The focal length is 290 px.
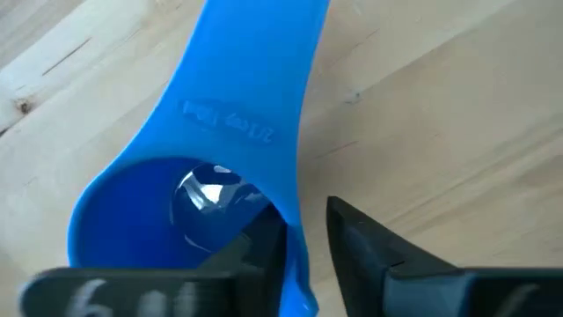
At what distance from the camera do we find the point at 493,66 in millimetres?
109

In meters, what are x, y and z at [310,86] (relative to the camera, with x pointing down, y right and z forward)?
(-0.030, 0.011, 0.116)

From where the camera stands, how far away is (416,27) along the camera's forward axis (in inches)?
4.22

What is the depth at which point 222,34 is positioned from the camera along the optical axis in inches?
2.89

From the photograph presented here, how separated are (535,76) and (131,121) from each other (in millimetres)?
165

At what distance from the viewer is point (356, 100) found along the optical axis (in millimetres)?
116

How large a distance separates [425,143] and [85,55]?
0.483 feet

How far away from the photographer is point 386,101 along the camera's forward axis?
0.12 m

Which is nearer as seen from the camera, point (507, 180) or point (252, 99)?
point (252, 99)

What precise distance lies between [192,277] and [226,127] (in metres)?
0.05

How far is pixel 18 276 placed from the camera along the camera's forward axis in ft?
0.50

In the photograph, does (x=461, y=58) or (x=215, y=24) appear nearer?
(x=215, y=24)

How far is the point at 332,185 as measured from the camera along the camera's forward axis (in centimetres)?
12.6

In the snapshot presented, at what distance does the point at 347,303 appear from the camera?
8.1cm

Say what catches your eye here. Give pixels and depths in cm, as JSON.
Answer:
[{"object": "handle", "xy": [251, 71], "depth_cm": 7.4}]

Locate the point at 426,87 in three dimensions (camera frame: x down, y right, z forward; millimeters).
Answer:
(-29, 57, 112)

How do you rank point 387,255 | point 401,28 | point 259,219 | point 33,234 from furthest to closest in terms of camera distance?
point 33,234 → point 401,28 → point 259,219 → point 387,255

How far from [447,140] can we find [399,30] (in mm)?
48
